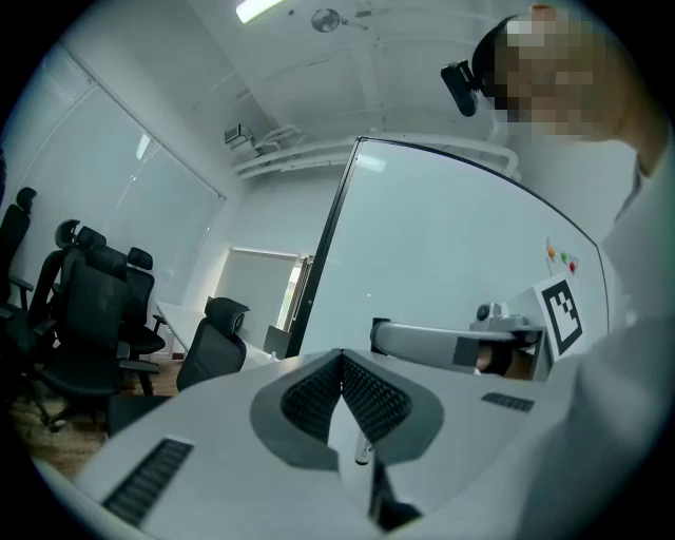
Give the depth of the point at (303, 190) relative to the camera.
Approx. 188.5cm

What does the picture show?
A fisheye view from a gripper in a white room with black office chairs, a large whiteboard and a person whose face is pixelated.

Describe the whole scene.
A gripper with dark, textured fingers is in the foreground of a bright white room, seen through a fisheye lens. Black office chairs stand on the left, and a large whiteboard with a dark frame is in the middle. On the right, a person with a pixelated face leans in near a black-and-white square marker.

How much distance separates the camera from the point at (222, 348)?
Approx. 62.3cm

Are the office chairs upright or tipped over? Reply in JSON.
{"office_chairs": "upright"}

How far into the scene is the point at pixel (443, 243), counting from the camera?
Approx. 25.4cm

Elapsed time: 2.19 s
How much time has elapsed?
2.19 s

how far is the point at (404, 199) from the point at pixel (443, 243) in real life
Approx. 11.3cm

